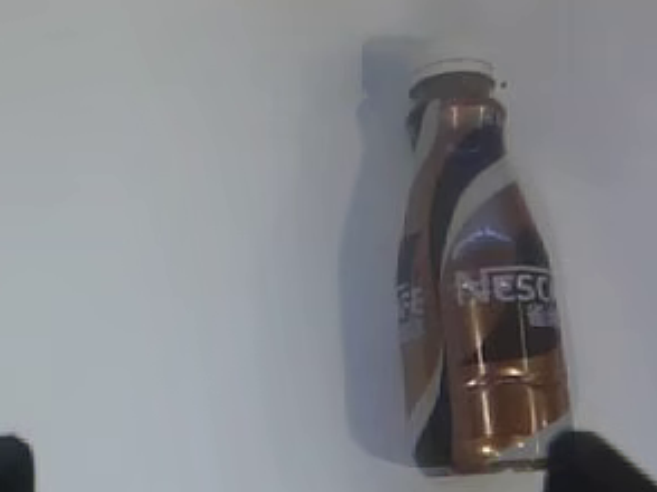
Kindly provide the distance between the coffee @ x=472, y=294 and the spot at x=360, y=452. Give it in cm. 8.3 cm
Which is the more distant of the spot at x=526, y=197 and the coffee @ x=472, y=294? the spot at x=526, y=197
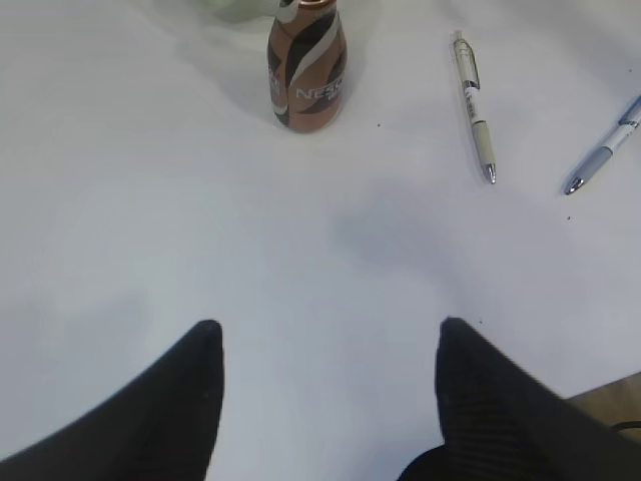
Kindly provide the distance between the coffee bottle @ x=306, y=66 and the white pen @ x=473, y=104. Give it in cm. 17.2 cm
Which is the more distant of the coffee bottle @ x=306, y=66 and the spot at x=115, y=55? the spot at x=115, y=55
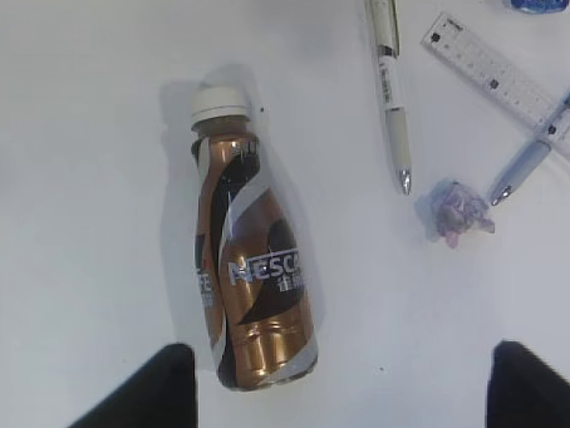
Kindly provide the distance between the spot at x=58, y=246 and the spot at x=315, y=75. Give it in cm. 18.2 cm
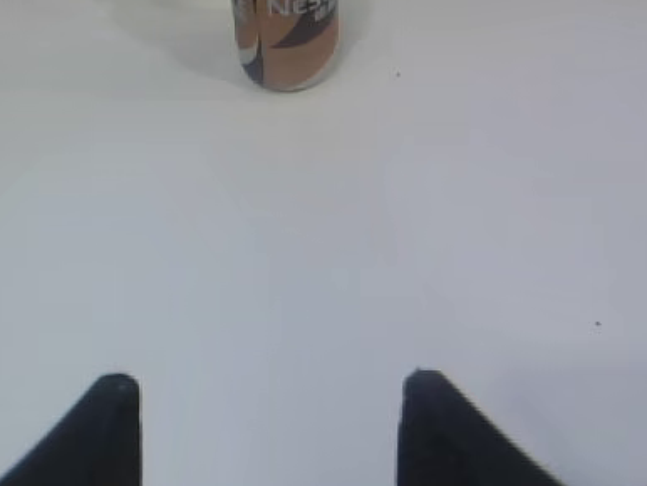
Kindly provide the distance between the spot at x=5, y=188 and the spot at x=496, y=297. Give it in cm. 26.2 cm
